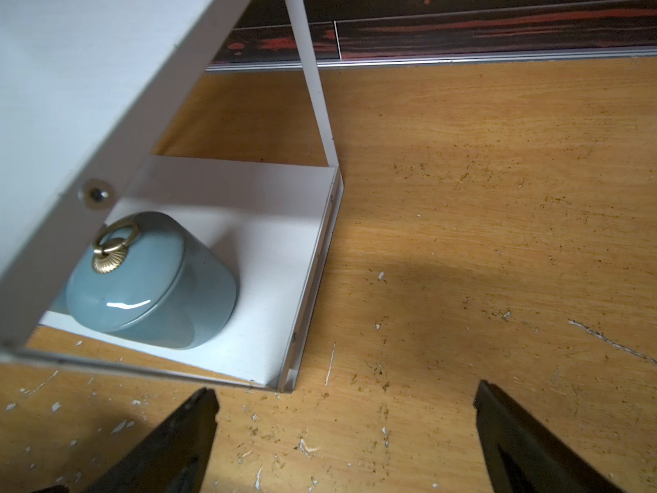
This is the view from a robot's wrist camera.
| closest to lens, pixel 454,118 or pixel 161,111 | pixel 161,111 |
| lens-to-pixel 313,368 distance | 24 centimeters |
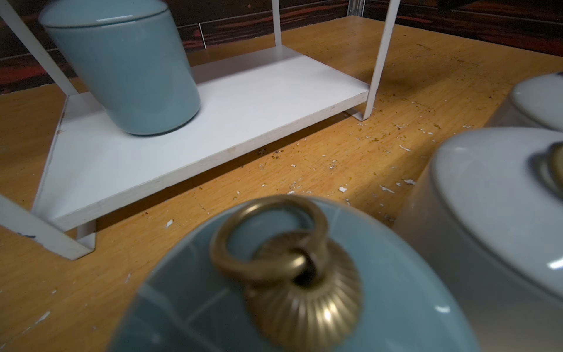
| closest to lens, pixel 382,128 or pixel 85,166 | pixel 85,166 |
| lens-to-pixel 247,117 distance | 18 centimeters |
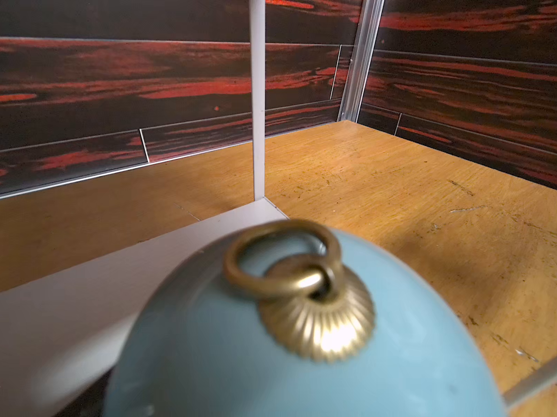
| closest to lens, pixel 92,217 or pixel 200,46 | pixel 92,217 |
| lens-to-pixel 73,344 distance | 11 centimeters |
